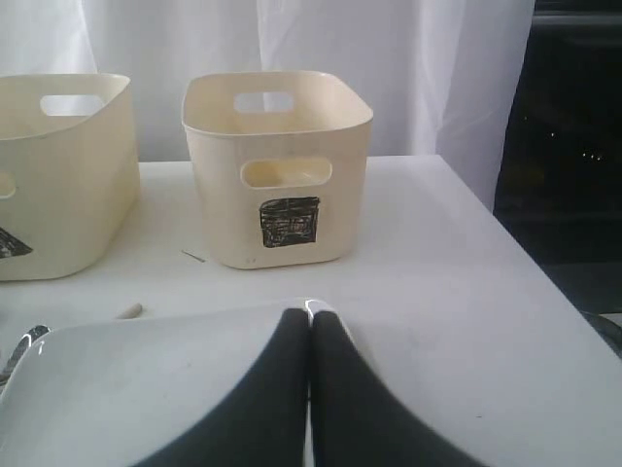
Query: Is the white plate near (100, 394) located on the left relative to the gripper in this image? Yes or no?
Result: Yes.
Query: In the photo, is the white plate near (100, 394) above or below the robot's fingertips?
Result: Below.
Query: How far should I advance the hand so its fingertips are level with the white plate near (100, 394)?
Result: About 16.9 centimetres.
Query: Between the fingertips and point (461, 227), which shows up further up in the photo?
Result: Point (461, 227).
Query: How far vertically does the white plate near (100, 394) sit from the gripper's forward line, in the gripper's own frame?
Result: 16.2 centimetres down.
